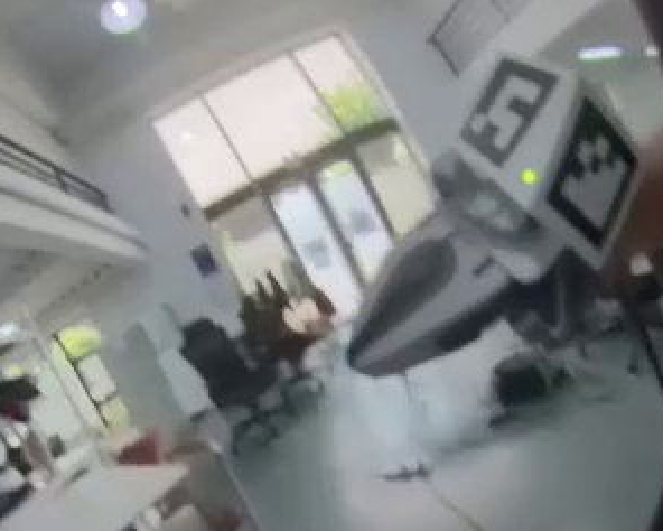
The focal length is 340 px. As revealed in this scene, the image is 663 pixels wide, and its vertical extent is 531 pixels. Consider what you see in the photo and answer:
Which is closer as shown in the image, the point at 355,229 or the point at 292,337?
the point at 292,337

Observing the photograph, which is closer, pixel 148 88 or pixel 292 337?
pixel 292 337

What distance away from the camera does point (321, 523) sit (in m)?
1.29

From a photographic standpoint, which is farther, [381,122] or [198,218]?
[381,122]

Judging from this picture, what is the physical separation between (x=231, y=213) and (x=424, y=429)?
10.992ft

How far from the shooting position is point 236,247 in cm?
417.8

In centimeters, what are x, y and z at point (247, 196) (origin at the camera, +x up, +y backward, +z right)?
(90.3, -429.9, -101.1)

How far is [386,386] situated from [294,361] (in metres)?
0.92

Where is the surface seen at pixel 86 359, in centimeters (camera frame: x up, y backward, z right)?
(-100.8, -321.5, -291.5)

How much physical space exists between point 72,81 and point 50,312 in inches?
121.05

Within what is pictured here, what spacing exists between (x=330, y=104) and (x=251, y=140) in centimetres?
120.1

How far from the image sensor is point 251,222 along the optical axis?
4.28 metres

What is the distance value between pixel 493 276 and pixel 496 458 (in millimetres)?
1686

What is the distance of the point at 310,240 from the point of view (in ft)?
14.69

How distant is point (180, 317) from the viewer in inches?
145.52

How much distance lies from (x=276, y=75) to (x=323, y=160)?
137.9 cm

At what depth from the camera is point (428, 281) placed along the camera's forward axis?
0.24m

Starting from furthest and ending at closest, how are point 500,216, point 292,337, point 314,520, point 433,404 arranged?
1. point 292,337
2. point 433,404
3. point 314,520
4. point 500,216

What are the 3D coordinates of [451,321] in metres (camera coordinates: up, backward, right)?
(-0.030, -0.207, 0.072)

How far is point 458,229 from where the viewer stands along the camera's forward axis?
23.0 centimetres

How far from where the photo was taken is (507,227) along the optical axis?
8.08 inches

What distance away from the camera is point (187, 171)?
409.4cm

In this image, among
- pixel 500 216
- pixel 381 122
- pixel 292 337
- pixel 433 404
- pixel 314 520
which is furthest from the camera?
pixel 381 122
